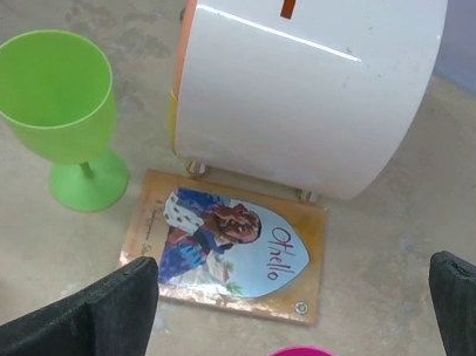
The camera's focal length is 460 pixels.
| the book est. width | 127mm |
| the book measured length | 198mm |
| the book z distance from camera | 470mm |
